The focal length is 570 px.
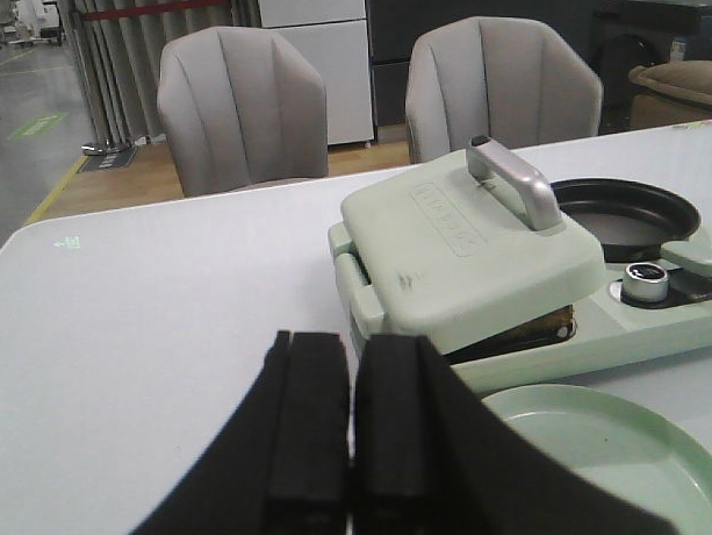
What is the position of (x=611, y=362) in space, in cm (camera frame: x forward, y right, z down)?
(44.9, 19.9, 7.3)

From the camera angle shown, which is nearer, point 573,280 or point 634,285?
point 573,280

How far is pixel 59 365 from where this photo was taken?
561 millimetres

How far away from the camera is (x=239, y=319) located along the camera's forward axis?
1.981 feet

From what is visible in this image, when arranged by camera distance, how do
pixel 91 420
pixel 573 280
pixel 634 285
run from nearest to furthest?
1. pixel 573 280
2. pixel 634 285
3. pixel 91 420

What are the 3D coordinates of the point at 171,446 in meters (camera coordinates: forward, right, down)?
(0.458, -0.145, 0.139)

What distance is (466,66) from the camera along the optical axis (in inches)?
54.89

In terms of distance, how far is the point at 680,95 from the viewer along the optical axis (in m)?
1.66

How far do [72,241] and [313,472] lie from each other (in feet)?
2.74

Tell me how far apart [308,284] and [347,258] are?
13.3cm

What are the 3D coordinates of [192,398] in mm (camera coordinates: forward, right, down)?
(504, -142, 113)

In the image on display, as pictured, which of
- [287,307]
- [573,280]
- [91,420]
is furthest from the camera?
[287,307]

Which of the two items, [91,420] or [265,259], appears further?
[265,259]

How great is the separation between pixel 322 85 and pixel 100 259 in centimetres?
107.1

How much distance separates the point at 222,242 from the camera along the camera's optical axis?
76.7cm

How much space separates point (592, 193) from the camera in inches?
25.29

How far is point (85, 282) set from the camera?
2.308 feet

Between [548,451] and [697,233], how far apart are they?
11.41 inches

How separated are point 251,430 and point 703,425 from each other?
0.45 m

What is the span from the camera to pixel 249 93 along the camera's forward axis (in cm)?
169.8

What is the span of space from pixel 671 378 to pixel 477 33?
115.6 centimetres

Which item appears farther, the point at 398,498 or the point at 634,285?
the point at 634,285

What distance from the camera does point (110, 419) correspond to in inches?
19.29
